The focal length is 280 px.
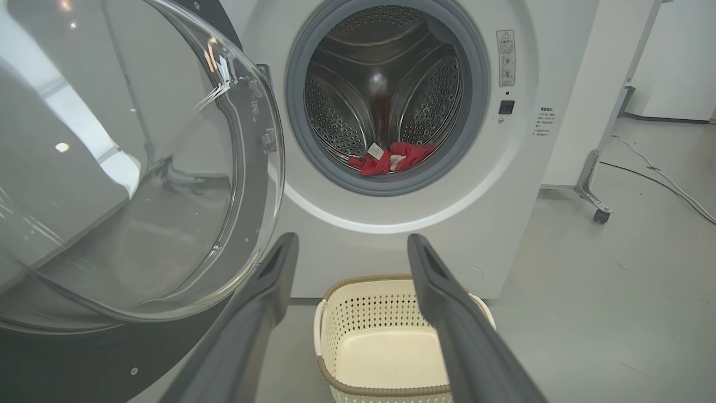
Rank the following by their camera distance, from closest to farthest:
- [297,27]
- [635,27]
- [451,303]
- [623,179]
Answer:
[451,303] → [297,27] → [635,27] → [623,179]

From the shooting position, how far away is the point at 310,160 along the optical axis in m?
0.499

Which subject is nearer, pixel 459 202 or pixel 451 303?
pixel 451 303

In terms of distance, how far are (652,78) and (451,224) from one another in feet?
11.196

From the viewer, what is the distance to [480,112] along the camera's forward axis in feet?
1.454

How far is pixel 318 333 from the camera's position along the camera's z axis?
1.375ft

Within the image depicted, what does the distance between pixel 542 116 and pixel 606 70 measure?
760mm

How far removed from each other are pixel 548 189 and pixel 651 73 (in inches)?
99.88

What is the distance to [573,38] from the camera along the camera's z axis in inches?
14.60

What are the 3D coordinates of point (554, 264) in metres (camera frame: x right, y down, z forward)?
(0.568, 0.191, 0.775)

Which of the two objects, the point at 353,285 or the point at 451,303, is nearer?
the point at 451,303

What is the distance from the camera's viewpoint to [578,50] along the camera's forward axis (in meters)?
0.377

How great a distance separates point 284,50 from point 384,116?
0.384 meters

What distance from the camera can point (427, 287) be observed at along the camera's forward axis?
8.4 centimetres

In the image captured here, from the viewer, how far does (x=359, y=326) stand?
1.889ft

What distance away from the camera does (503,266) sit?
22.95 inches

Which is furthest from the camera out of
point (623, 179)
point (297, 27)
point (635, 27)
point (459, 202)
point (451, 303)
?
point (623, 179)

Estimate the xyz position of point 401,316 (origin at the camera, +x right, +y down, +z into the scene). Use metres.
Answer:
(0.096, 0.251, 0.580)

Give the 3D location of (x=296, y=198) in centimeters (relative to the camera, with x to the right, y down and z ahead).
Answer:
(-11.2, 0.3, 52.0)

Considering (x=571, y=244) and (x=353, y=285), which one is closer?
(x=353, y=285)

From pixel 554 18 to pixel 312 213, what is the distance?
483 millimetres

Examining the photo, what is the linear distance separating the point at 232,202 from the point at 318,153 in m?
0.187

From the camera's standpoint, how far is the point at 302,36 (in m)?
0.400
